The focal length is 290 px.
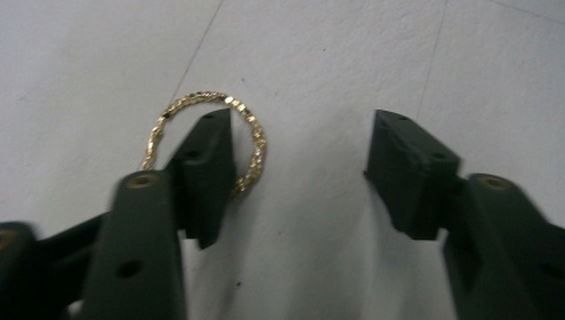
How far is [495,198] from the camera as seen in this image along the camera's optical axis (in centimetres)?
6.4

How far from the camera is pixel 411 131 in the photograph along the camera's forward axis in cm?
8.0

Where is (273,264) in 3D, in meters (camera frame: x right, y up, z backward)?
(-0.003, -0.035, -0.097)

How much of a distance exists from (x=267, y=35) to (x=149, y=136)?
6.1 centimetres

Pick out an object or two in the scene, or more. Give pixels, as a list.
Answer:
- thin gold twisted-chain ring (249, 143)

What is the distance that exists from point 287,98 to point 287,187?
0.04m

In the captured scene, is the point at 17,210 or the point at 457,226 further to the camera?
the point at 17,210

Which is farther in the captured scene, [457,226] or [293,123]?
[293,123]

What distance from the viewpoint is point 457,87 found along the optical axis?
11.5 centimetres

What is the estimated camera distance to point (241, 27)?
11.9 centimetres

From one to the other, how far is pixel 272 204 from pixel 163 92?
0.06 metres

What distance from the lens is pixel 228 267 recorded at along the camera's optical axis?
0.10 m

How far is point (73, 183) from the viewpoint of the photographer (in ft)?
0.34

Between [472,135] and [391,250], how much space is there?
0.06 m

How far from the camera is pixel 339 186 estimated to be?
10.4cm

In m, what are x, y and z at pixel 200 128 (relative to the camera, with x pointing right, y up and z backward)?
(-0.024, 0.009, -0.084)

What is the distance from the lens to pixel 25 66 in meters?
0.11

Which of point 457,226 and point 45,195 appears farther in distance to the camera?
point 45,195
